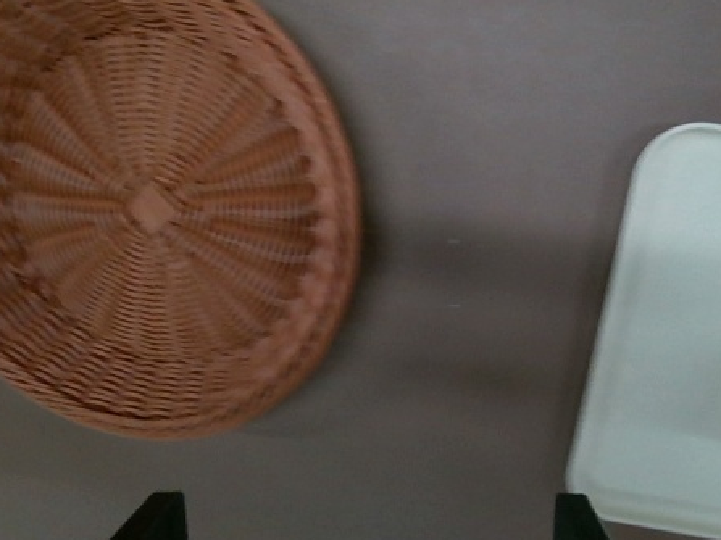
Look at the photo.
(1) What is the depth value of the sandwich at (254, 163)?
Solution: not in view
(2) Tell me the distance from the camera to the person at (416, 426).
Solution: can't see any person
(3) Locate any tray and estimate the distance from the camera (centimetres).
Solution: (708, 392), 37.9 cm
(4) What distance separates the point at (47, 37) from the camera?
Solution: 40.5 cm
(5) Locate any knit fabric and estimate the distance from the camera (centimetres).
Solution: not in this picture
